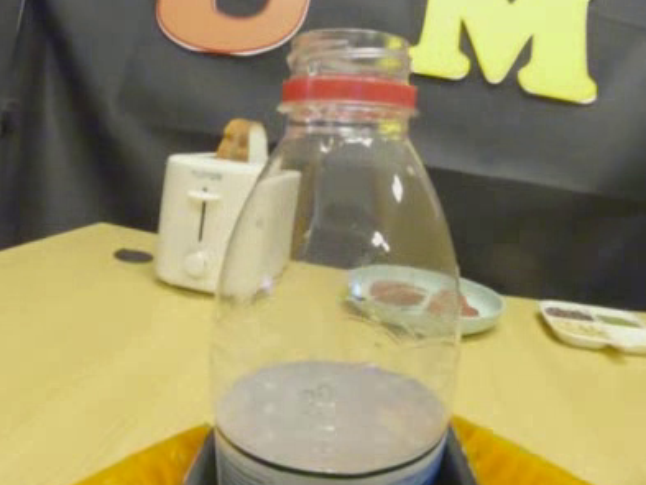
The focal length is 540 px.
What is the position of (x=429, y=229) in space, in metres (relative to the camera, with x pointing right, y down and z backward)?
(0.022, -0.003, -0.108)

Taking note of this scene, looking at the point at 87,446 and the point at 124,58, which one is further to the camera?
the point at 124,58

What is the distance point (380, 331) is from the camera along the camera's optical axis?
10.1 centimetres

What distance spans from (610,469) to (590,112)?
29.14 inches

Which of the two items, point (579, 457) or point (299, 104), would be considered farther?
point (579, 457)

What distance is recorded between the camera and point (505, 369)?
45.3cm

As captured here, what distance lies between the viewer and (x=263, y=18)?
84.5cm

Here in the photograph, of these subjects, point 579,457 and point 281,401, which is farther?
point 579,457

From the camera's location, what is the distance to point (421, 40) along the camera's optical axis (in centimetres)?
83.9

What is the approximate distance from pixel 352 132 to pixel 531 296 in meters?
0.850

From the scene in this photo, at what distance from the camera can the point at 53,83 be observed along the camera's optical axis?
874 mm

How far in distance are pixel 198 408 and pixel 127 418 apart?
4.8cm

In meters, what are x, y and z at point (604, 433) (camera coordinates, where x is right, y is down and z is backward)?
(0.213, 0.169, -0.348)

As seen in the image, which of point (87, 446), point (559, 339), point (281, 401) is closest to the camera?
point (281, 401)

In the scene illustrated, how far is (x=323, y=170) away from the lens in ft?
0.342

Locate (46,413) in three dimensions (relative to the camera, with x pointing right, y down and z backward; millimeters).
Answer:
(-166, 120, -280)

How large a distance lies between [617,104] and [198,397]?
874 millimetres

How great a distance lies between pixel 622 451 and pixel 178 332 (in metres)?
0.364

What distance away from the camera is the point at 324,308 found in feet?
0.331

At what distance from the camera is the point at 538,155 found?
0.842m

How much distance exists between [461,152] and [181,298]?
54.6cm

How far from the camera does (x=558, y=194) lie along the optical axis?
0.845 metres

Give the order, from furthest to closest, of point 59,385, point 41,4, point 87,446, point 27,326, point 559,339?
1. point 41,4
2. point 559,339
3. point 27,326
4. point 59,385
5. point 87,446
